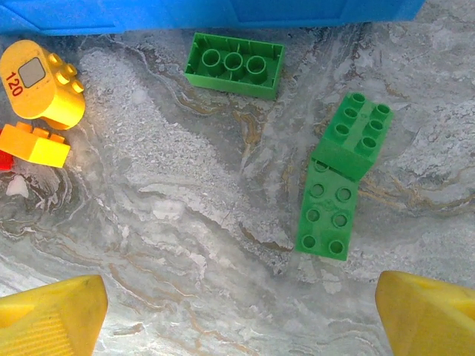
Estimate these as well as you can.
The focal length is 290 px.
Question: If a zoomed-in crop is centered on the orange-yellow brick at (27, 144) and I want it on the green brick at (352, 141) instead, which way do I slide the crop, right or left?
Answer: Right.

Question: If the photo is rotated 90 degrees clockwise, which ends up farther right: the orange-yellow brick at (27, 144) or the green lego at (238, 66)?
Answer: The green lego.

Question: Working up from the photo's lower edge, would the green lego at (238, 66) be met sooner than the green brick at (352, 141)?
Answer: No.

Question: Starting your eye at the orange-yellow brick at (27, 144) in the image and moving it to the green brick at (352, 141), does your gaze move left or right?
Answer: Right.

